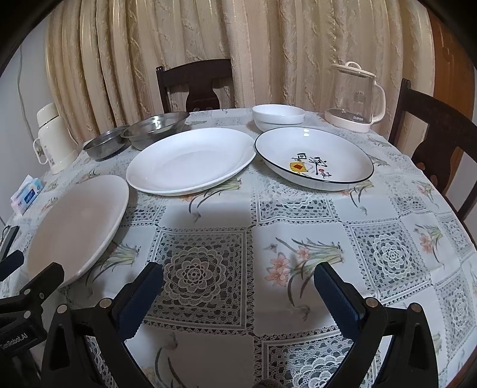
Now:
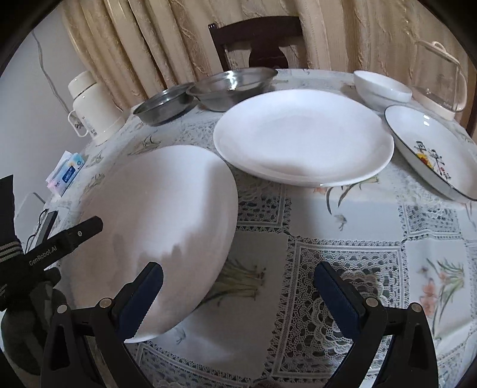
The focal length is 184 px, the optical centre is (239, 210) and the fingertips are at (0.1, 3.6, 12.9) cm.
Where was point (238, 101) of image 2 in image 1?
[151, 143]
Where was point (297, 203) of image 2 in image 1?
[169, 208]
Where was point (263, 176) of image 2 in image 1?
[152, 192]
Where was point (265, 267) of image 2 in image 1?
[141, 245]
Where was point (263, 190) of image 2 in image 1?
[150, 202]
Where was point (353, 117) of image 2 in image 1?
[235, 145]
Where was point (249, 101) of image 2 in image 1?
[158, 143]
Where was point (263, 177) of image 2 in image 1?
[153, 193]
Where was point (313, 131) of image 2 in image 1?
[201, 160]
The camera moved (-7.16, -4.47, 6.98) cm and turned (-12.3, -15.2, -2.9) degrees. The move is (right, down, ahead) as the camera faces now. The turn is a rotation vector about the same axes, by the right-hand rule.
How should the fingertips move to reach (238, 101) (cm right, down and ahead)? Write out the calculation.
Same point in image 1: (151, 143)
Lens distortion: too large to triangulate
Depth by eye ≈ 24.4 cm
Right of the camera ≈ -0.2 cm
Down from the camera ≈ -16.4 cm
From the fingertips = (right, down, depth) − fingertips = (-0.2, -16.4, 24.4) − (0.1, 3.6, 12.9) = (-0.3, -20.0, 11.5) cm
Between the fingers? no
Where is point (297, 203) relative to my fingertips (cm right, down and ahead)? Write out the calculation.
Same point in image 1: (169, 208)
Lens distortion: too large to triangulate
Depth by eye ≈ 14.4 cm
Right of the camera ≈ 4.7 cm
Down from the camera ≈ -0.5 cm
From the fingertips = (right, down, depth) − fingertips = (4.7, -0.5, 14.4) − (0.1, 3.6, 12.9) = (4.6, -4.1, 1.5) cm
Between the fingers? no
